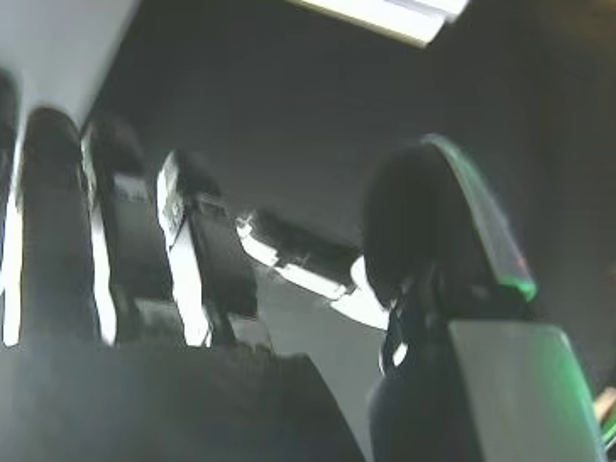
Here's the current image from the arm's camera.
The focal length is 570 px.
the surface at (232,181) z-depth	804 mm
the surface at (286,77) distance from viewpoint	857 mm
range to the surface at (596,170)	1036 mm
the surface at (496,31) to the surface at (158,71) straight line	562 mm
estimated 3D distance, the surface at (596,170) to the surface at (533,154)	131 mm
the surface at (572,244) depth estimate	989 mm
